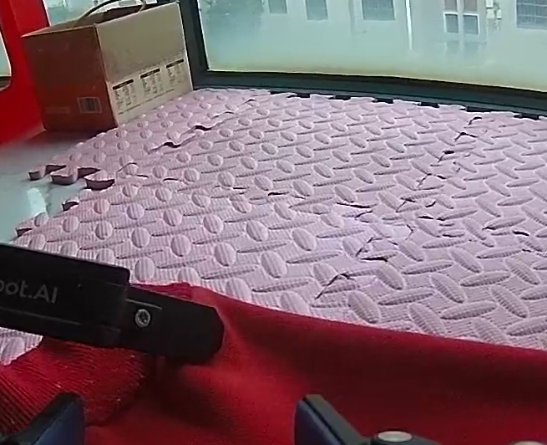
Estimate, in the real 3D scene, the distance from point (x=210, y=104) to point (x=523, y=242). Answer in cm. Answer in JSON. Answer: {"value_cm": 48.8}
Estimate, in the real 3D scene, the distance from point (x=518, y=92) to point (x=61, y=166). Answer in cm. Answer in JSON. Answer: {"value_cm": 52.6}
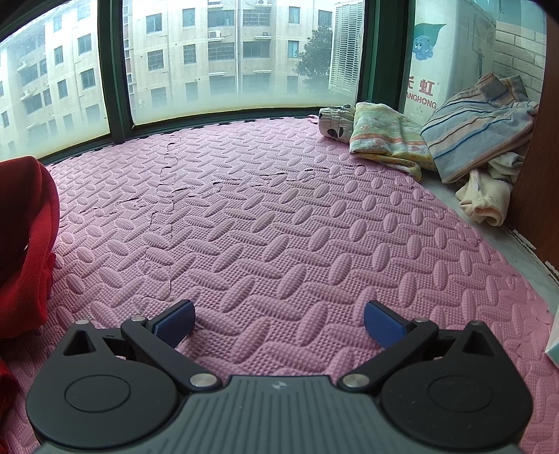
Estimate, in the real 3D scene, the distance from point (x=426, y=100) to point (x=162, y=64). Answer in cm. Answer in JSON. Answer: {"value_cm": 77.6}
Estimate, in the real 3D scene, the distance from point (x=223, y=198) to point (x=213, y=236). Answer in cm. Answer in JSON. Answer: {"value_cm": 6.3}
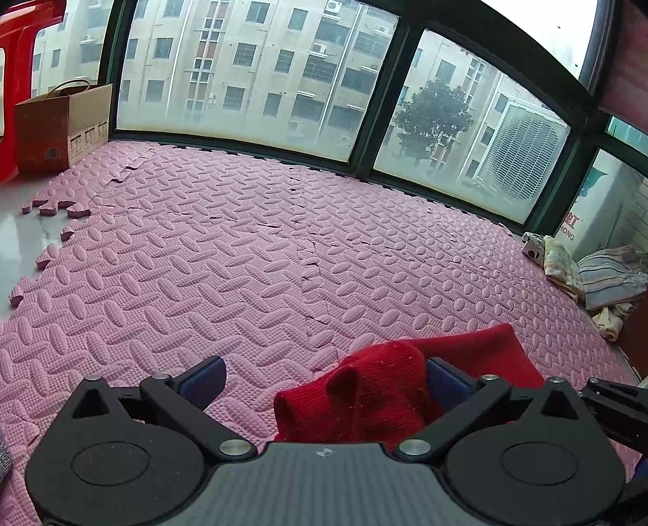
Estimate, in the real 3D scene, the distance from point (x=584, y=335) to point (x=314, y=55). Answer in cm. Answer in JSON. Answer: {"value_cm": 76.1}
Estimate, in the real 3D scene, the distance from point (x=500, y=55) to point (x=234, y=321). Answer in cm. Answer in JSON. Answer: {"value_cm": 76.7}
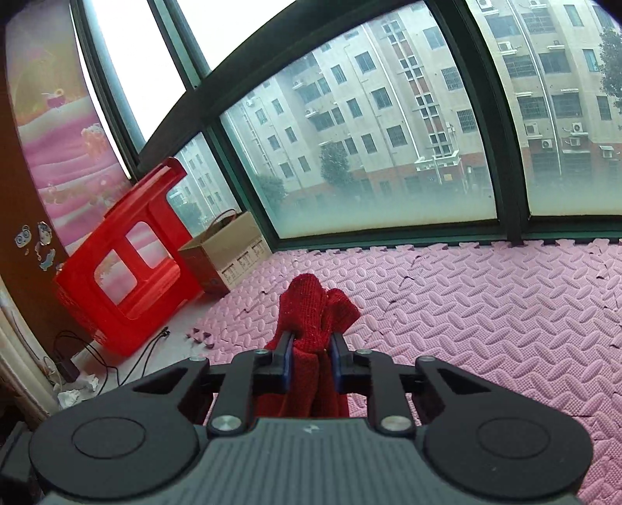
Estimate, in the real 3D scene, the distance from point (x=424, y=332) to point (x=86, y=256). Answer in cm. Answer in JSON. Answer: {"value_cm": 70.1}
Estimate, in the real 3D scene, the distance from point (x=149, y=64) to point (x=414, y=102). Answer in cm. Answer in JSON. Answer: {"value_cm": 89.9}
